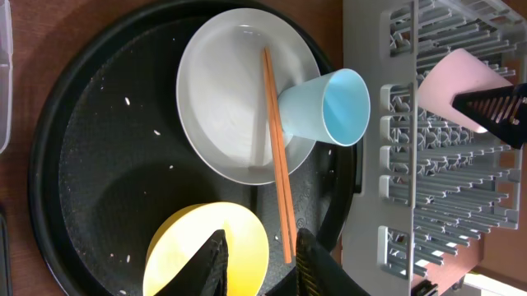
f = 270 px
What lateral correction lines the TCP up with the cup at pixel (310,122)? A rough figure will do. Right by 5 centimetres
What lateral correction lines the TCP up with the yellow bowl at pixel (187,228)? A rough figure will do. Left by 6 centimetres
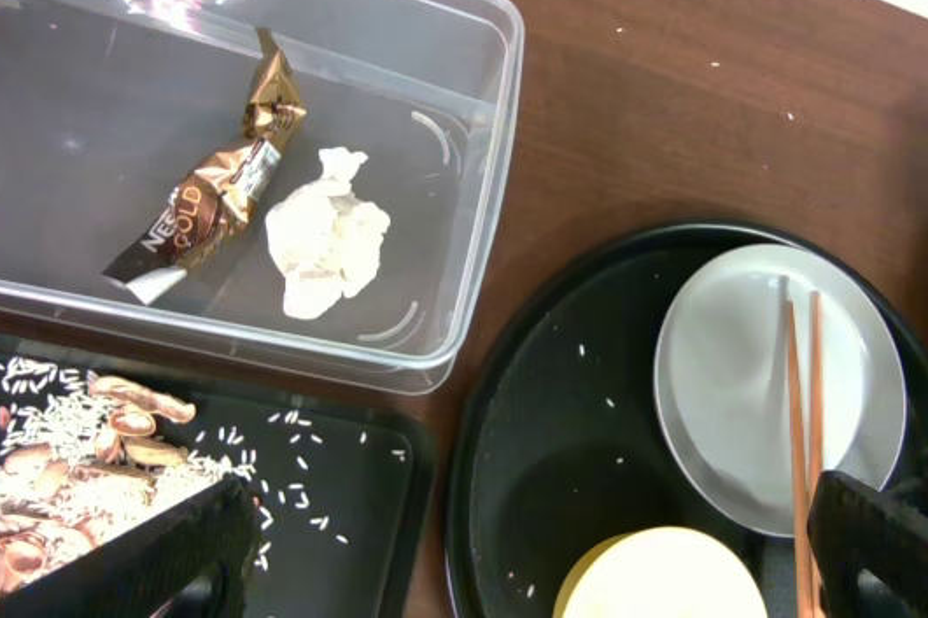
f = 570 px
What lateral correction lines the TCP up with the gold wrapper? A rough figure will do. Left by 17 centimetres
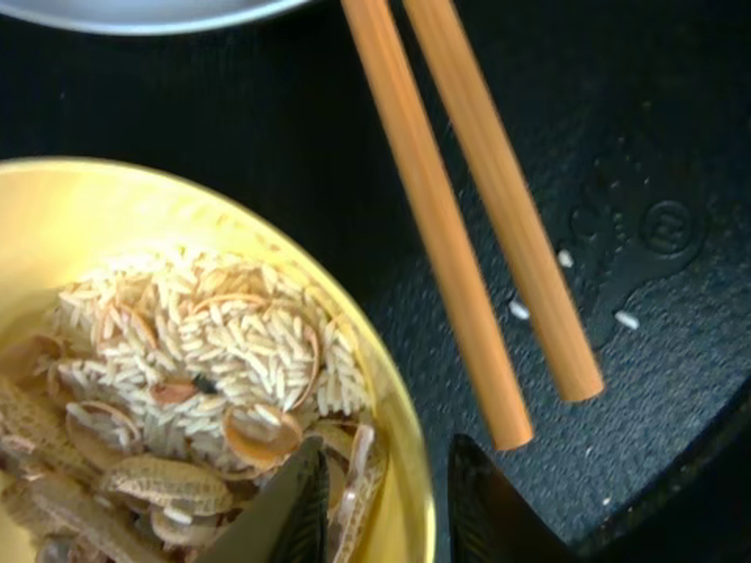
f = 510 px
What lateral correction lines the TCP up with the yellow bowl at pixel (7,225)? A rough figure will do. Left by 8 centimetres
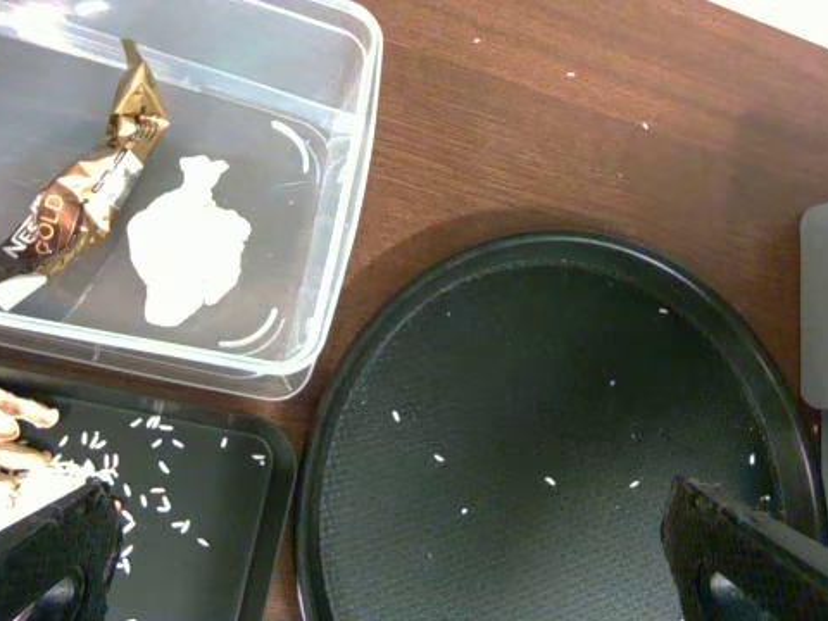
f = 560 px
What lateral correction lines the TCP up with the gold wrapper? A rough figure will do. Left by 17 centimetres
